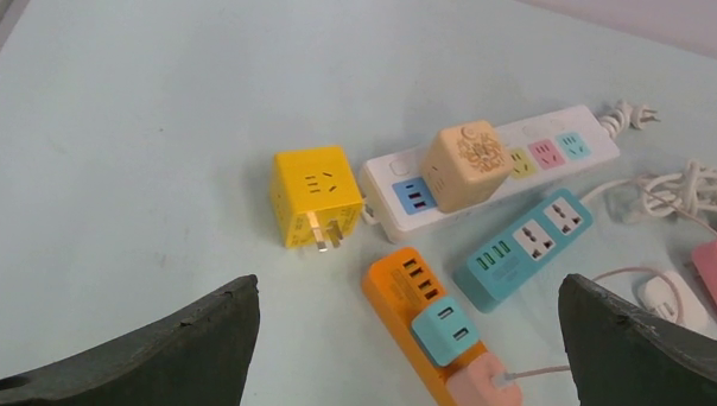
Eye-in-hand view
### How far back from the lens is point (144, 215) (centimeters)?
42.9 cm

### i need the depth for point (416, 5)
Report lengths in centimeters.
65.5 cm

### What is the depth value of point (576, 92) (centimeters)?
64.0 cm

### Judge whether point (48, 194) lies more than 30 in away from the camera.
No

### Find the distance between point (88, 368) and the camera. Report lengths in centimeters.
8.6 cm

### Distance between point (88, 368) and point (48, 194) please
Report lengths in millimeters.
391 mm

